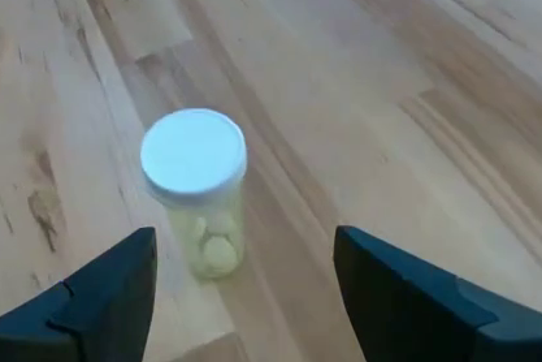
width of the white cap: 26 millimeters.
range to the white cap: 105 millimeters.
